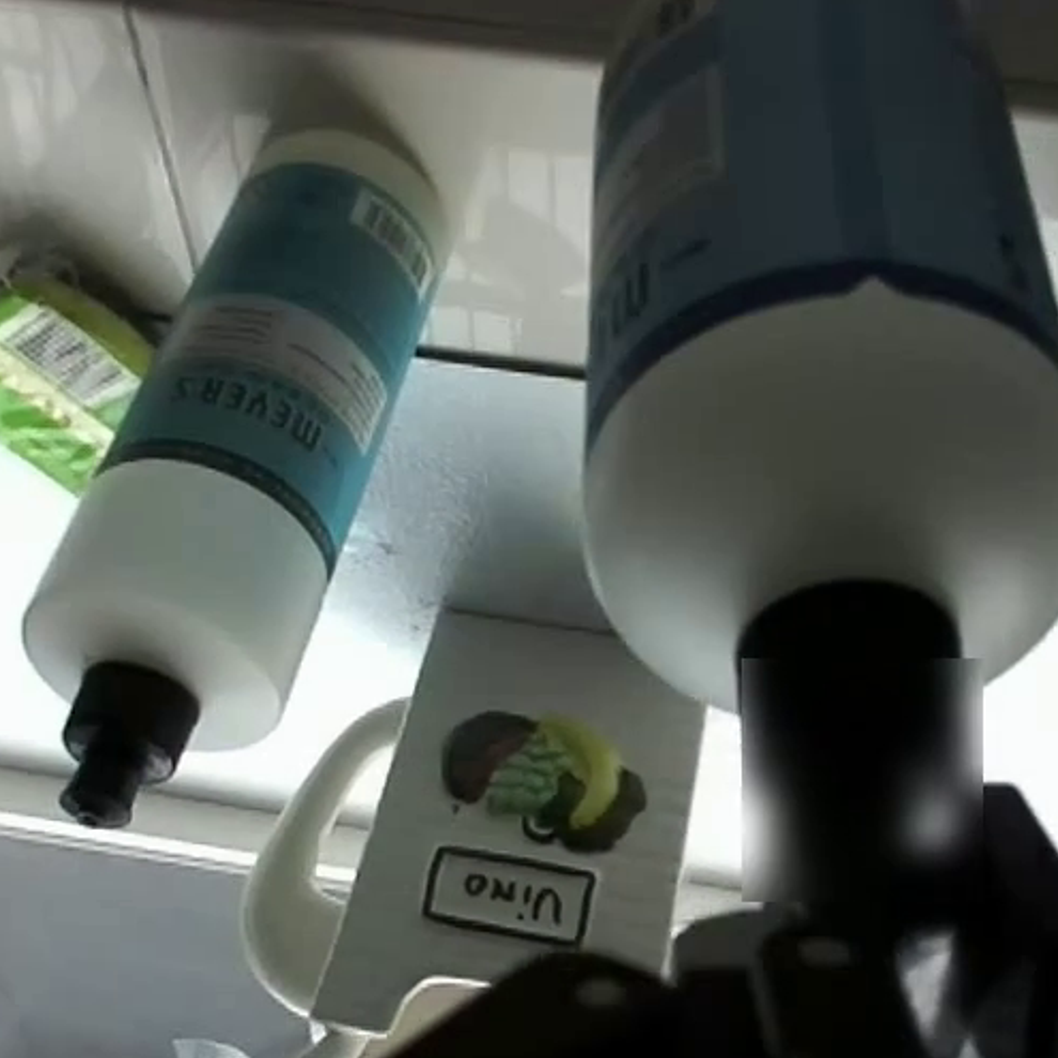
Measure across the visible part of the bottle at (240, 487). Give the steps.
Physical size ≈ 5.8 cm
Edge pixels: (121, 427), (343, 540)
Size in pixels = √((343 - 121)² + (540 - 427)²) = 249 px
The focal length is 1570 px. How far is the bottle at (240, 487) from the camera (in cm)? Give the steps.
Depth = focal length × physical size / size in pixels = 1570 × 5.8 / 249 = 36.6 cm
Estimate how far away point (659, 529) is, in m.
0.18
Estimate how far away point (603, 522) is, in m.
0.18
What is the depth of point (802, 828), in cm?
15.5
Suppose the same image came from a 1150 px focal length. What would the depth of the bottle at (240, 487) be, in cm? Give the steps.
Depth = focal length × physical size / size in pixels = 1150 × 5.8 / 249 = 26.8 cm
